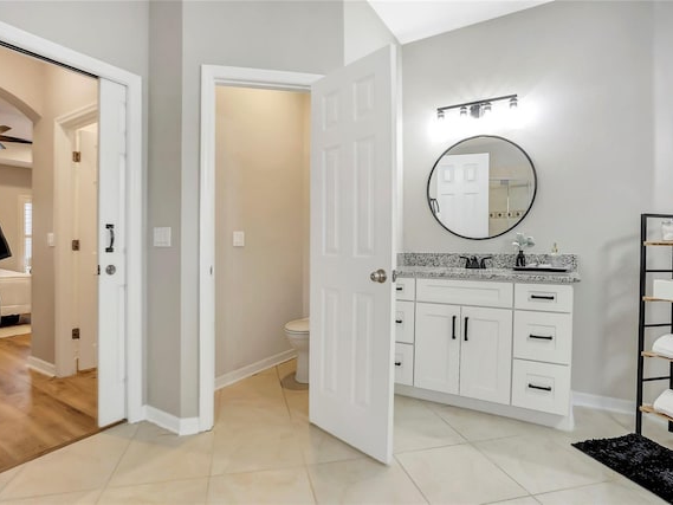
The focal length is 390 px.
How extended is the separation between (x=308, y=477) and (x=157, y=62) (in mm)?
2346

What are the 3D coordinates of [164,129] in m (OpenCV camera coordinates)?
(-0.98, -0.70, 2.19)

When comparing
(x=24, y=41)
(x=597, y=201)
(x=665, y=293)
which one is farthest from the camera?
(x=597, y=201)

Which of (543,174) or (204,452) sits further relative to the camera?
(543,174)

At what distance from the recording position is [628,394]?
2.49 metres

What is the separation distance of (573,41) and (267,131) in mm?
2295

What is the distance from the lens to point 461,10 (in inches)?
111

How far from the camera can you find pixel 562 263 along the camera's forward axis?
8.68 ft

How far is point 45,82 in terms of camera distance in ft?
9.82

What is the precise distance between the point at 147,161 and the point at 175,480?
169cm

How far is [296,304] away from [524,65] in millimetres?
2621

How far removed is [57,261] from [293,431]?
7.53 ft

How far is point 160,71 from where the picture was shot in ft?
7.22

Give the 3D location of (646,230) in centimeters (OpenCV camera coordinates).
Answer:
(182, -13, 232)

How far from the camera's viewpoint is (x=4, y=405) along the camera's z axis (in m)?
2.47

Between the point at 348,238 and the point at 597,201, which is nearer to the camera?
the point at 348,238

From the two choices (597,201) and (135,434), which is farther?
(597,201)

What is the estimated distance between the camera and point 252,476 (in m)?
1.75

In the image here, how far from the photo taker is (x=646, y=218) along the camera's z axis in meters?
2.26

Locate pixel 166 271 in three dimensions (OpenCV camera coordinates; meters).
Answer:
(-0.98, 0.11, 2.20)

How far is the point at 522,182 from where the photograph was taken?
2.80 metres

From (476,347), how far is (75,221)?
10.3 ft

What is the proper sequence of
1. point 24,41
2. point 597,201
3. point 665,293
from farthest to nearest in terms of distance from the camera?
1. point 597,201
2. point 665,293
3. point 24,41
